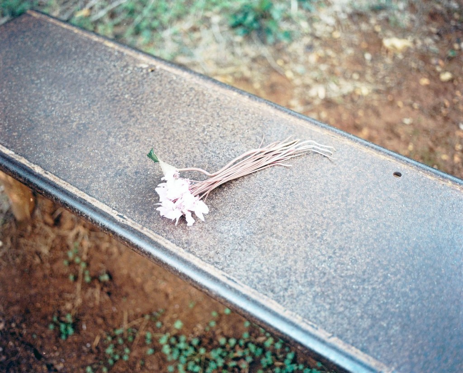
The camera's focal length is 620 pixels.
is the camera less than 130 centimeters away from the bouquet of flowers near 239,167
Yes.
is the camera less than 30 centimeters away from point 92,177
No.
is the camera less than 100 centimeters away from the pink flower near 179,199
Yes.
